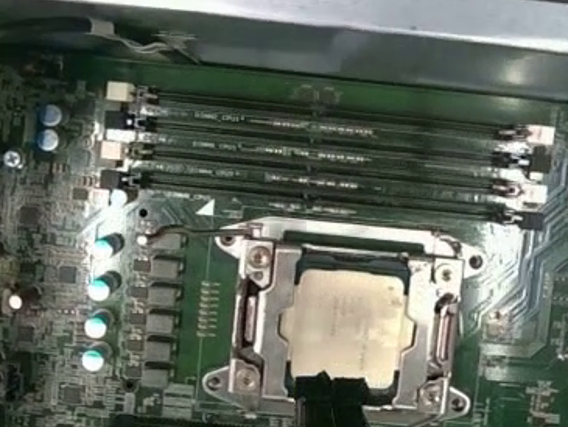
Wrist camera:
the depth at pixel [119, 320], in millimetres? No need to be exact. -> 241 millimetres
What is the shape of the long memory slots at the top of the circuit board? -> Long, narrow and straight
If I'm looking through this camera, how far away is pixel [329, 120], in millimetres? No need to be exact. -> 230 millimetres
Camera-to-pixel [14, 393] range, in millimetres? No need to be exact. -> 233 millimetres
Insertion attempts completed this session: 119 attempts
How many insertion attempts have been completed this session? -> 119 attempts
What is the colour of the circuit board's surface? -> Green
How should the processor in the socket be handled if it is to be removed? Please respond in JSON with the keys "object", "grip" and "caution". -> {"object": "processor", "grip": "Release the retention frame first, then hold the processor gently by its opposite edges and lift it straight up.", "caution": "Avoid touching the contacts on its underside or the pins in the socket, and guard against static discharge."}
